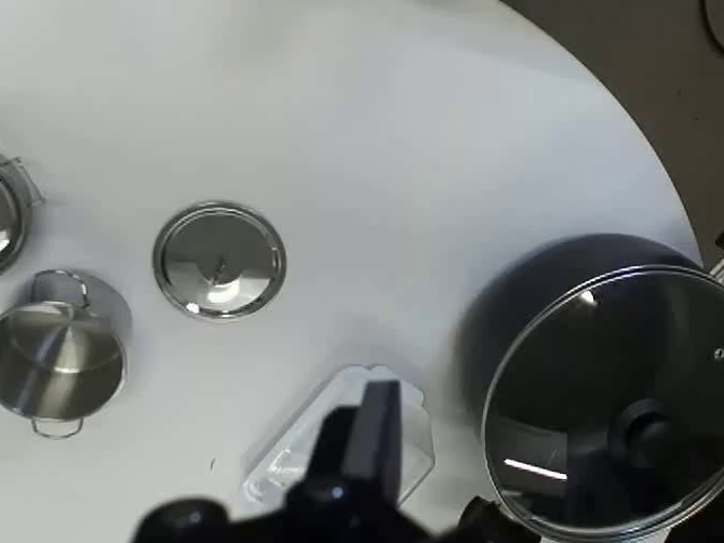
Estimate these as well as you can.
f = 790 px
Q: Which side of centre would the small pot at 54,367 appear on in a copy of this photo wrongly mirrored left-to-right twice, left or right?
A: left
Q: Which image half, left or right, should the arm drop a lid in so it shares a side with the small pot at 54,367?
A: left
